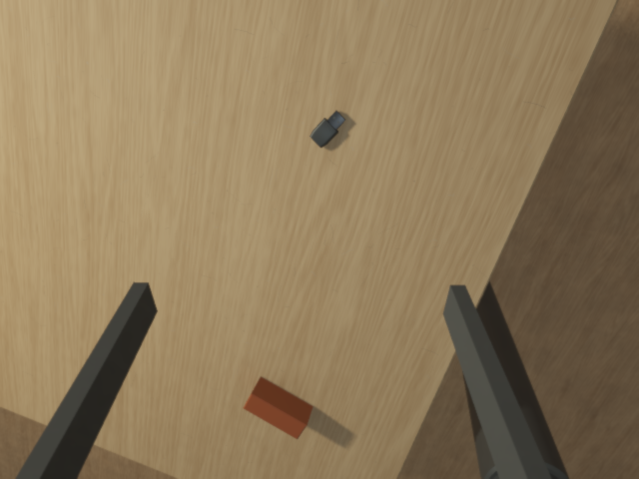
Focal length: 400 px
- Distance from the block at 279,407 to the plug at 326,129? No need to be exact.
- around 31 centimeters
- How far does the camera sit from the block at 279,407? No need to be exact.
- around 45 centimeters
- Please report the distance between the lens and the plug at 326,129. No need to be exact.
- around 35 centimeters
- Report the depth value at the spot at pixel 613,18. No need to be exact.
- around 83 centimeters
- What's the range from the camera to the spot at pixel 118,224? No need to be exact.
- around 45 centimeters
- Say the depth of the spot at pixel 361,340. No need to be exact.
- around 43 centimeters
- Not the pixel distance, the real one: how far is the spot at pixel 213,158 from the spot at pixel 118,224? No need to be exact.
- around 15 centimeters
- What depth would a depth sensor at the camera report for the spot at pixel 213,158? No need to be exact.
- around 40 centimeters
